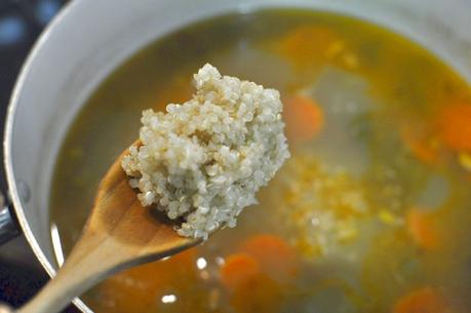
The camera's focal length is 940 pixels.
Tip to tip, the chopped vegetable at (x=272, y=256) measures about 26 mm.
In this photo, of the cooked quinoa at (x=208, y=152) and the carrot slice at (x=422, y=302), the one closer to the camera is the cooked quinoa.
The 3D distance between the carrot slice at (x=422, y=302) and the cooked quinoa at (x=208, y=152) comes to 135 mm.
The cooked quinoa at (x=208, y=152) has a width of 52 mm.
